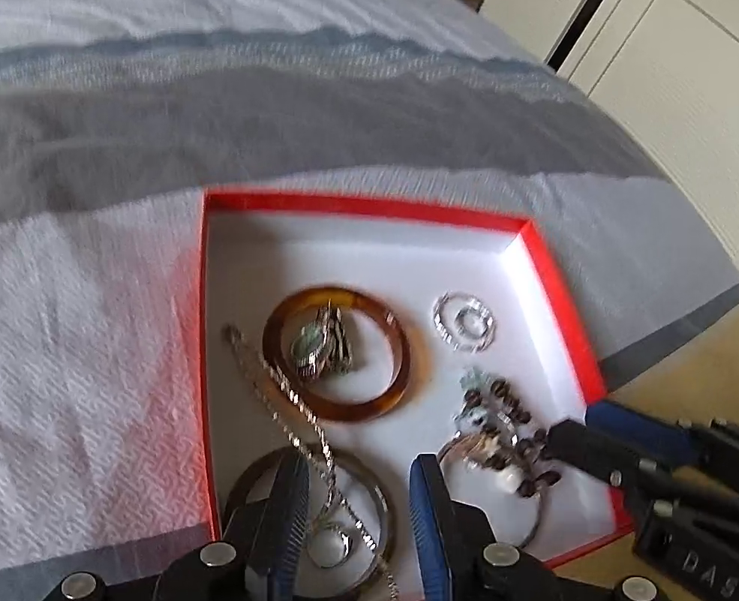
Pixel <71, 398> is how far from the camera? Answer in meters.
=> 0.169 m
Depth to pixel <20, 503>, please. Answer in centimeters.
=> 13.4 cm
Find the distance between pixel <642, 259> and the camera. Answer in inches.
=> 15.7 in
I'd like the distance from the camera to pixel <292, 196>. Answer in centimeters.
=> 23.9 cm
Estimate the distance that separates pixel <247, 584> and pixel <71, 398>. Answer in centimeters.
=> 14.8 cm
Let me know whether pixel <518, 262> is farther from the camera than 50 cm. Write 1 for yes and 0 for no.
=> 0
